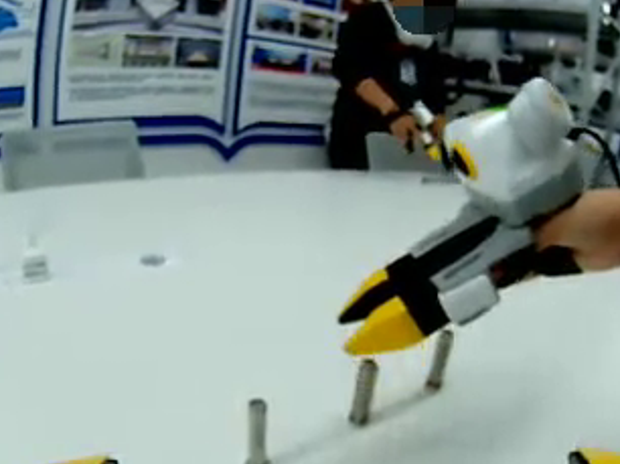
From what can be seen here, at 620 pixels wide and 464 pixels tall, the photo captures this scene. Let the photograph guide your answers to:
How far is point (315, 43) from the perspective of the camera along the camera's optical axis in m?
2.507

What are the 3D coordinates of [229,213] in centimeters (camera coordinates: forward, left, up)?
(83.7, 15.8, 3.7)

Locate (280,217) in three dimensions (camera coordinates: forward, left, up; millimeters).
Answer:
(837, 57, 28)

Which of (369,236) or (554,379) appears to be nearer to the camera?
(554,379)

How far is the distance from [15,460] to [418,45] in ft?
5.810

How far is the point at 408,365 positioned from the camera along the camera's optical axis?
393mm

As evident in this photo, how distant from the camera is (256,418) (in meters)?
0.241

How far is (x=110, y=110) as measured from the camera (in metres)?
1.973

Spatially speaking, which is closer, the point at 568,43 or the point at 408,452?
the point at 408,452

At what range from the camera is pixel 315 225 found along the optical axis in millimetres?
813

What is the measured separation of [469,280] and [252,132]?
7.781 feet

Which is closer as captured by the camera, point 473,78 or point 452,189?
point 452,189

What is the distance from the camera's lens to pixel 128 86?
1.986 m

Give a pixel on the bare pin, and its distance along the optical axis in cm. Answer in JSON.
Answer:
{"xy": [258, 434], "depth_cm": 24.6}

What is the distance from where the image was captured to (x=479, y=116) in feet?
0.783

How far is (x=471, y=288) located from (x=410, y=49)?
5.193ft

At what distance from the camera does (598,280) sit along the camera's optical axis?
67.2 centimetres

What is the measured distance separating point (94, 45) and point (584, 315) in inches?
87.53
